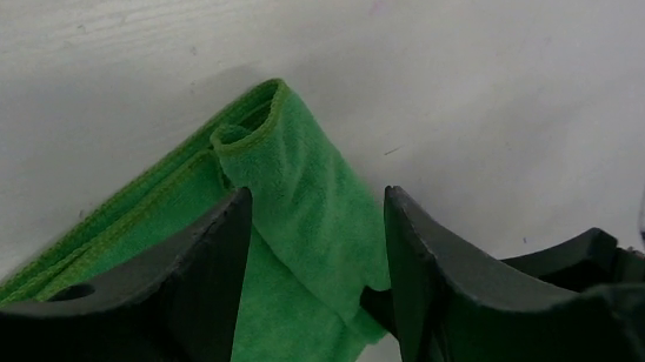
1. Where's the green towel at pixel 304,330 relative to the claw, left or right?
Left.
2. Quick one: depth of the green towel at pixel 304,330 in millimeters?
238mm.
